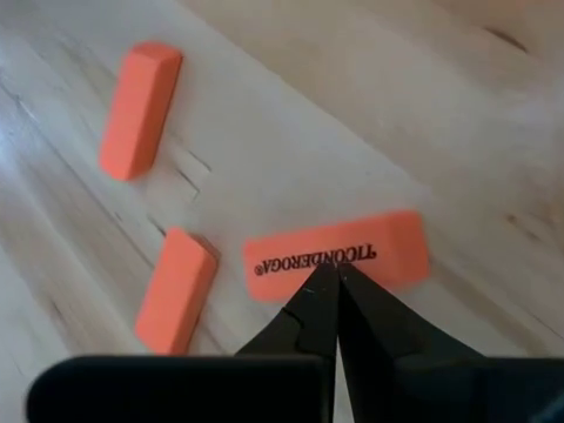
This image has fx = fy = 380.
> depth from camera for the spot at pixel column 476, row 289
Give it in inches.
4.2 inches
> Need to know the nearer one: the spot at pixel column 82, row 235 or the spot at pixel column 502, row 168.
the spot at pixel column 502, row 168
> Estimate depth: the spot at pixel column 402, row 210. Give it in inches.
4.6 inches
> Roughly how much farther back than the spot at pixel column 465, row 190 is the spot at pixel column 216, row 170? Give it in inches.
1.8 inches
> Judging from the image, how far is the spot at pixel column 216, row 170 from the spot at pixel column 402, row 210? Give it in inches.
2.9 inches
> What's the z-distance of the spot at pixel column 148, row 143 from the camera? Give it in inches.
6.5 inches
> If you stretched a string from the spot at pixel column 82, row 235 straight to the spot at pixel column 502, row 168, how long would it be? Give it in inches.
7.4 inches
